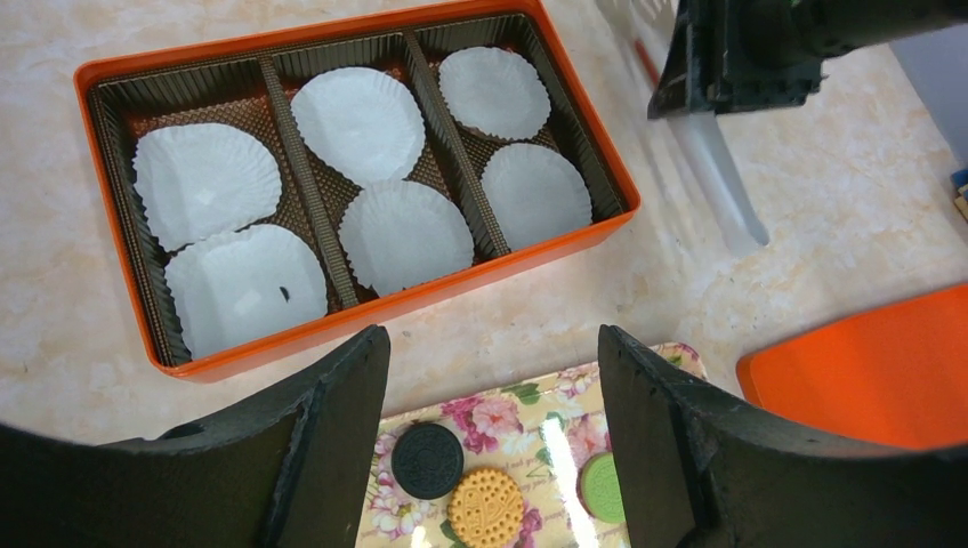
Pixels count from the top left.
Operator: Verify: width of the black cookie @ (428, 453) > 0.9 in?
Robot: Yes.
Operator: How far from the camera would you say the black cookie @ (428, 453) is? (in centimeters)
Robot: 31.4
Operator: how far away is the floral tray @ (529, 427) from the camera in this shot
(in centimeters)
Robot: 34.3
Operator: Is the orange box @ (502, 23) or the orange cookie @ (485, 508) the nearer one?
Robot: orange cookie
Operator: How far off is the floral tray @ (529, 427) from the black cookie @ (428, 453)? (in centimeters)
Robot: 7.3
